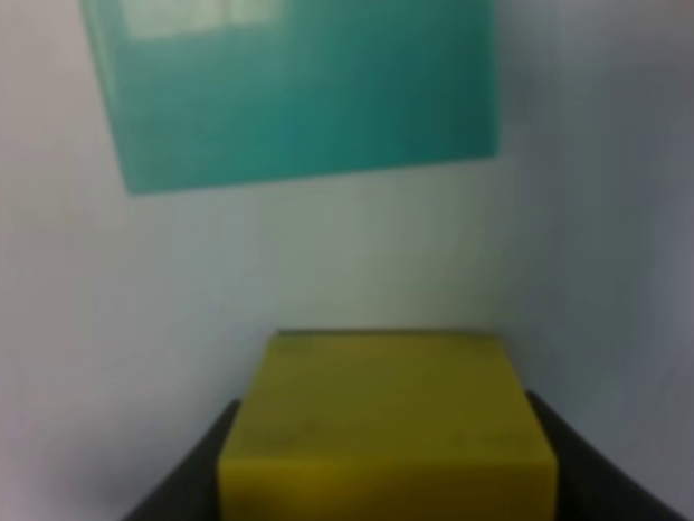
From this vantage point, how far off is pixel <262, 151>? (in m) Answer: 0.123 m
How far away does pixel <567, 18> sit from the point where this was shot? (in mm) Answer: 117 mm
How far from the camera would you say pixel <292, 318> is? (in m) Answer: 0.137 m
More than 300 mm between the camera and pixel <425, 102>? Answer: no
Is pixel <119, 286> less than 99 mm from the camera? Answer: no
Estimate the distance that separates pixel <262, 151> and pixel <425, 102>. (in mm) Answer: 30 mm
